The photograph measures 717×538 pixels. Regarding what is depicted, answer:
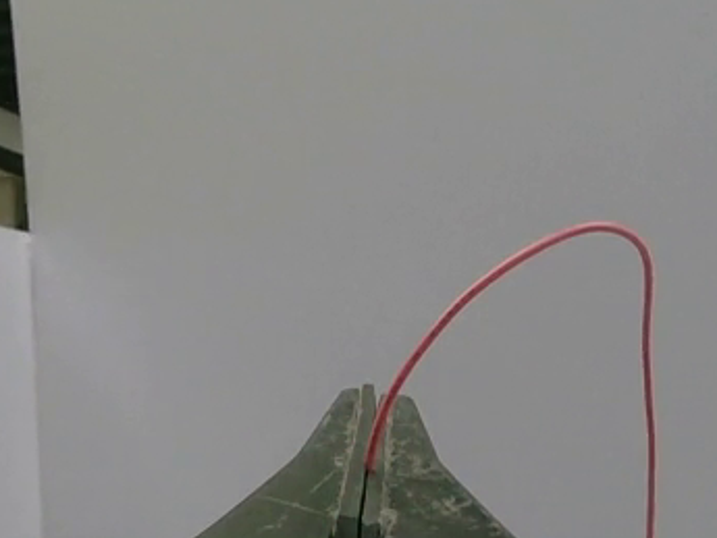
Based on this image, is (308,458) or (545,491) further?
(545,491)

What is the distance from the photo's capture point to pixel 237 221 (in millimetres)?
623

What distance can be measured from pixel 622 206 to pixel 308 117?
232 millimetres

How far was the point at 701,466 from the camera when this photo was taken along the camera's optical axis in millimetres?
525

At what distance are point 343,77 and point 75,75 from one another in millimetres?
224

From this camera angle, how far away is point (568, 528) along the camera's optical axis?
1.814 feet

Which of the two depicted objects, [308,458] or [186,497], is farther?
[186,497]

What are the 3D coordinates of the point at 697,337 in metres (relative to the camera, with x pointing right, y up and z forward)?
(0.226, -0.046, 0.526)

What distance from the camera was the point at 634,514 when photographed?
0.54 metres

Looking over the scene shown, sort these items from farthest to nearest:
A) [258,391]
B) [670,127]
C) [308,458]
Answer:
[258,391], [670,127], [308,458]

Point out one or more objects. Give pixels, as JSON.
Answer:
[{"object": "red cable", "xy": [570, 233]}]

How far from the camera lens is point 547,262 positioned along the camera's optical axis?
1.826 feet

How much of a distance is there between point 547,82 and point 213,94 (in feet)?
0.81

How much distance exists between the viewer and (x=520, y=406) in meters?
0.57

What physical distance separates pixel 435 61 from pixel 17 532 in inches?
19.82

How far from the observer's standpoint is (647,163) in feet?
1.75

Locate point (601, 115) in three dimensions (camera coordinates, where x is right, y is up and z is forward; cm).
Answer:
(16.4, 10.3, 54.2)

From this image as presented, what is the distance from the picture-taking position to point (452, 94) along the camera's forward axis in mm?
572
